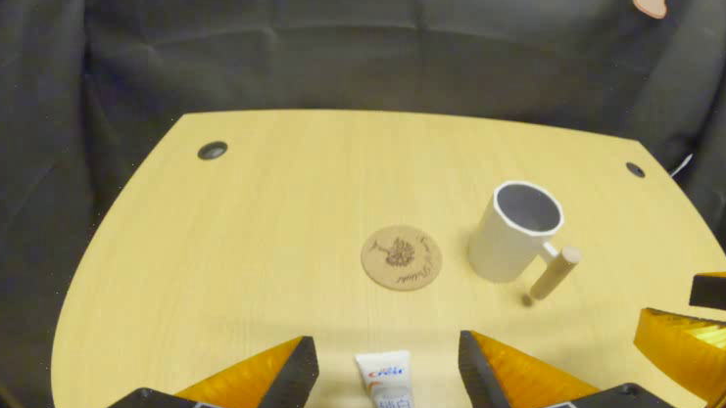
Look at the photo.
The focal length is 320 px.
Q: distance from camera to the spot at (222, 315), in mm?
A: 285
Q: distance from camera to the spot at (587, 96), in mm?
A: 611
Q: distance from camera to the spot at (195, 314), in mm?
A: 281
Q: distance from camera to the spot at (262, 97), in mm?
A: 709
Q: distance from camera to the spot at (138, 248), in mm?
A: 335
